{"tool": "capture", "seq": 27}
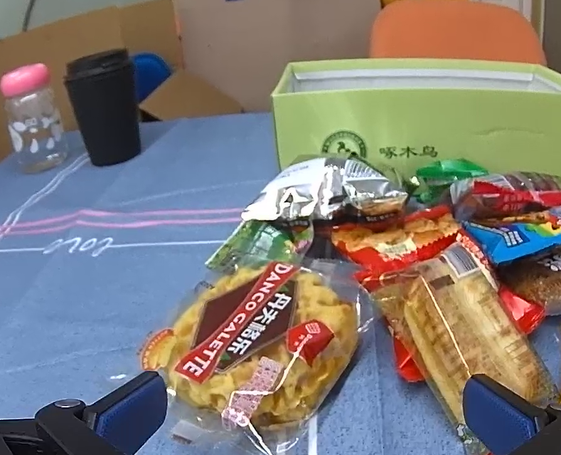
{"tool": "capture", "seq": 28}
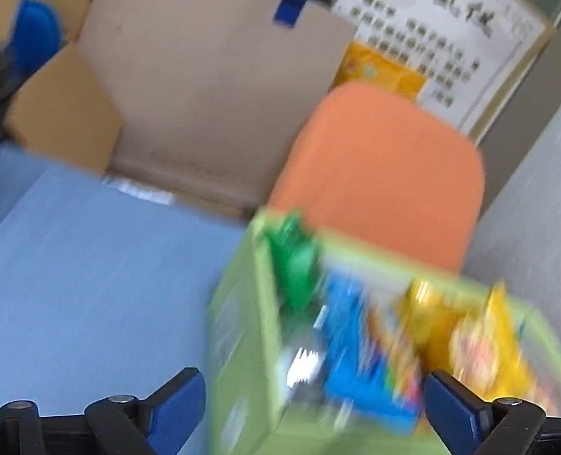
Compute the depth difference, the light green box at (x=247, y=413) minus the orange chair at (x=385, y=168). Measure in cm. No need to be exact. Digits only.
-51

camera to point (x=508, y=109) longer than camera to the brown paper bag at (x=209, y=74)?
Yes

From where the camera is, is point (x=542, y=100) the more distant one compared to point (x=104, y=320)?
Yes

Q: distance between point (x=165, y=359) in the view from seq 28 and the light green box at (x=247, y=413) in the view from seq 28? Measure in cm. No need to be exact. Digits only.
9

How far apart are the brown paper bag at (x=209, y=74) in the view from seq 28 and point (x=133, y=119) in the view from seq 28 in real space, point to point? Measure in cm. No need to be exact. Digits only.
14

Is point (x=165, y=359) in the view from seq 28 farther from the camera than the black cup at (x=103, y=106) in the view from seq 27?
No

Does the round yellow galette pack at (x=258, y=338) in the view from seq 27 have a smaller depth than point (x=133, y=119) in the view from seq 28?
Yes

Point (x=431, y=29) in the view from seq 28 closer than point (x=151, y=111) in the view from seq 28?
No

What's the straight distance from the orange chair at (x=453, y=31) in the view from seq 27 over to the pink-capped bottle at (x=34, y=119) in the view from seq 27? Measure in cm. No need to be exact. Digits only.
72

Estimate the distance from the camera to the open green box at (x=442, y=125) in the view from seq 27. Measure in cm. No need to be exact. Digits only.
34

